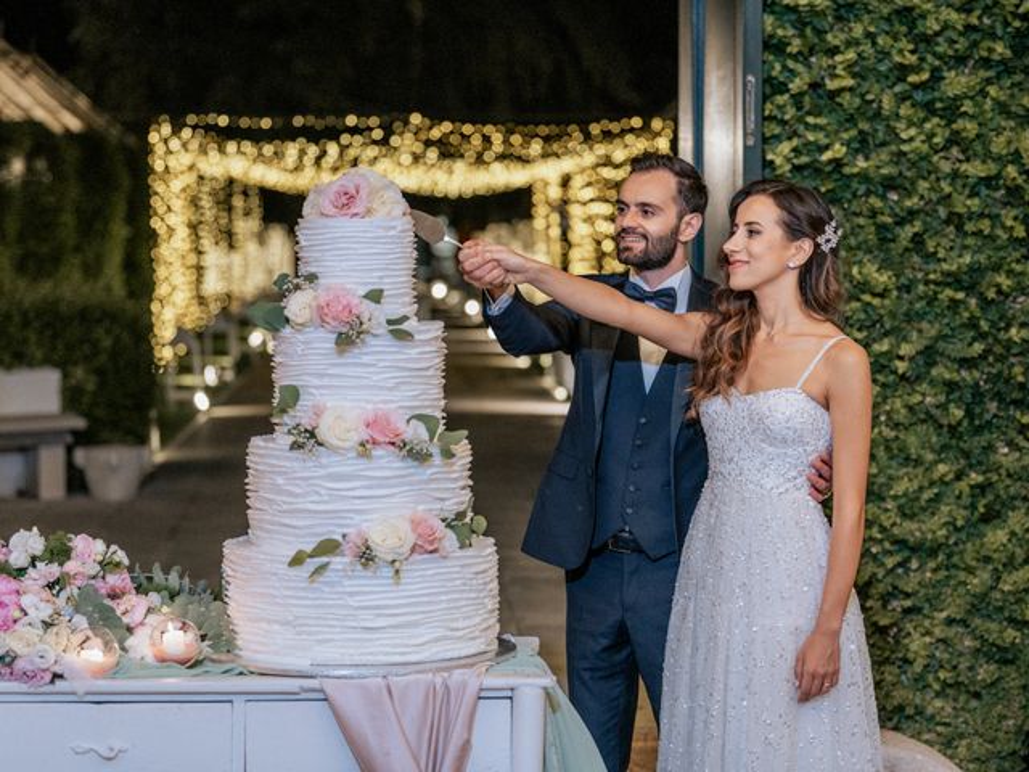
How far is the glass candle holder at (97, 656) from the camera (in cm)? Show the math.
Edges: (112, 635), (80, 675)
Actual size ≈ 12.0 cm
Size in pixels = √((112 − 80)² + (675 − 635)²) = 51 px
Focal length ≈ 1980 px
Distance = focal length × actual size / size in pixels = 1980 × 12.0 / 51 = 465.9 cm
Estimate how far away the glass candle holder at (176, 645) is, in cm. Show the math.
Edges: (150, 641), (201, 641)
Actual size ≈ 12.1 cm
Size in pixels = 201 − 150 = 51 px
Distance = focal length × actual size / size in pixels = 1980 × 12.1 / 51 = 469.8 cm
